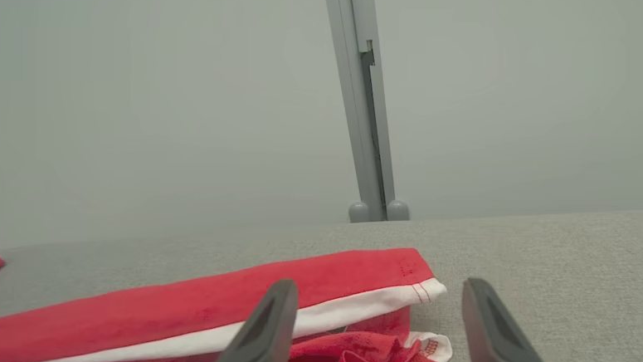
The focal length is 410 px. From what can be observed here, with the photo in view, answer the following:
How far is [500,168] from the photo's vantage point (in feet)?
2.174

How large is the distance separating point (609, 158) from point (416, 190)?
313 mm

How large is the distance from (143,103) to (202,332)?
672 mm

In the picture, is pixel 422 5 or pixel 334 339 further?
pixel 422 5

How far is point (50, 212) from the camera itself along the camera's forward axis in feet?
3.124

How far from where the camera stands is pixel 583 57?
0.573 meters

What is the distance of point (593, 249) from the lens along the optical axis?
0.983 feet

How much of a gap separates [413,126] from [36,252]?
54.5 cm

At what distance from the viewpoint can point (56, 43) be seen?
785mm

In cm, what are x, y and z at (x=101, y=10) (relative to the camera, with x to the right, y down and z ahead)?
(-34.7, -26.6, 74.1)

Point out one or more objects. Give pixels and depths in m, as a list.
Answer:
- red garment [132,361]: 0.191 m

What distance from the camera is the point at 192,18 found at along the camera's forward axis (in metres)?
0.708

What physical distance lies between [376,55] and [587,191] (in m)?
0.409

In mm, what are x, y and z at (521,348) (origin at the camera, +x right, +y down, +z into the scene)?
(39, 33, 73)

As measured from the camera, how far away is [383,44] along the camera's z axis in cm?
64.4

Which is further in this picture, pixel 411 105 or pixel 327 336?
pixel 411 105

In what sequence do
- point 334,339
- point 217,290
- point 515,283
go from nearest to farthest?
point 334,339
point 217,290
point 515,283

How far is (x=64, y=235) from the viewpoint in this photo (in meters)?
0.971
